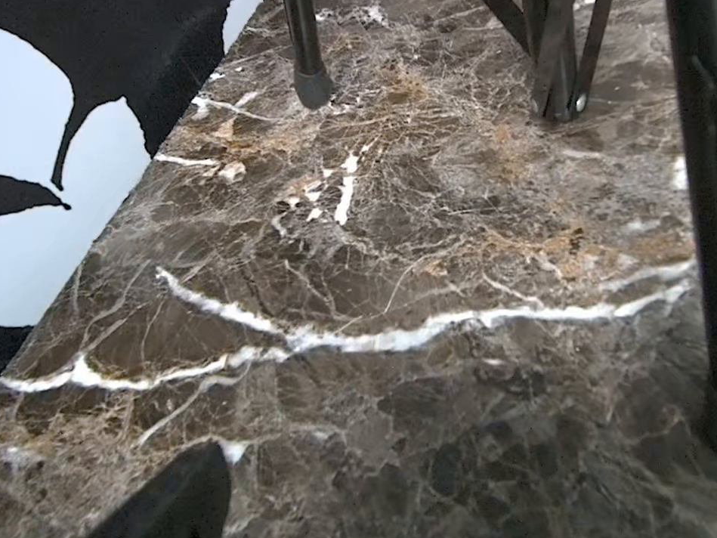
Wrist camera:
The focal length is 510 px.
What's the camera depth reading for the point at (363,211)? Roughly is fine. -> 23 centimetres, roughly.
What's the camera depth reading for the point at (659,152)? Roughly is fine. -> 18 centimetres, roughly.
What's the camera depth reading for the point at (128,60)? Roughly is fine. -> 37 centimetres, roughly.
What's the camera depth reading for the point at (35,204)? Roughly is fine. -> 33 centimetres, roughly.
What's the camera depth reading for the point at (554,511)? Roughly is fine. -> 15 centimetres, roughly.
What's the camera depth reading for the point at (178,214)? Roughly is fine. -> 29 centimetres, roughly.
please estimate depth for the point at (665,357)
Roughly is fine. -> Depth: 15 centimetres.
